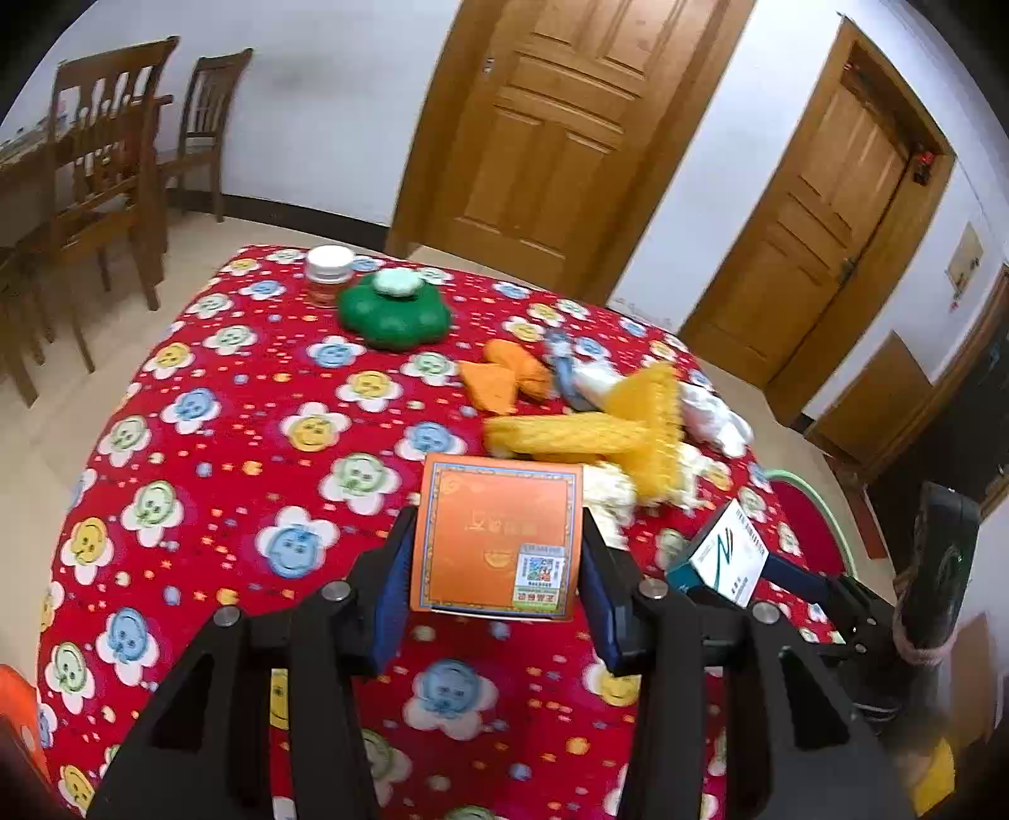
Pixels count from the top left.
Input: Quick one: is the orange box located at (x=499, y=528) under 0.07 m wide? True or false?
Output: true
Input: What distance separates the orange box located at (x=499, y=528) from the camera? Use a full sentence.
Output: The orange box located at (x=499, y=528) sits 9.9 cm from the camera.
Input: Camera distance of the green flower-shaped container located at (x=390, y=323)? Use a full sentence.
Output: The depth of the green flower-shaped container located at (x=390, y=323) is 27.5 cm.
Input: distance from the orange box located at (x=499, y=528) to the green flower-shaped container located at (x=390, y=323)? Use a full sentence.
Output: The segment joining the orange box located at (x=499, y=528) and the green flower-shaped container located at (x=390, y=323) has a length of 21.8 cm.
